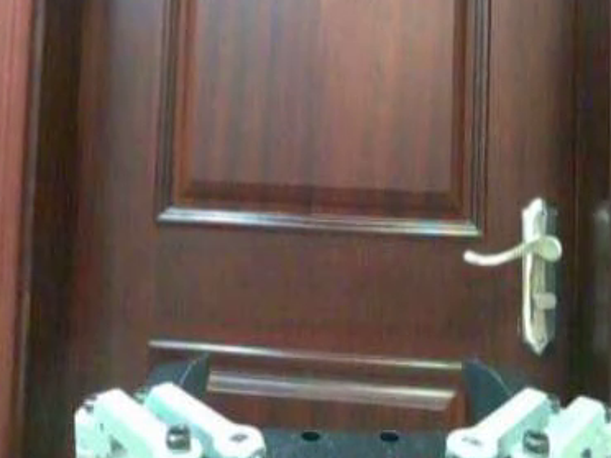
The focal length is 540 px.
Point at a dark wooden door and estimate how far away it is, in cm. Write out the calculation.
Pixel: (329, 71)
Endpoints: (74, 185), (574, 185)
Size in pixels = 574 - 74 = 500 px
Actual size ≈ 67.8 cm
Distance from the camera = focal length · actual size / size in pixels = 540 · 67.8 / 500 = 73.2 cm
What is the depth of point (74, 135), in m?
0.73
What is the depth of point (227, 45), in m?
0.75
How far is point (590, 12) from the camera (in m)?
0.68
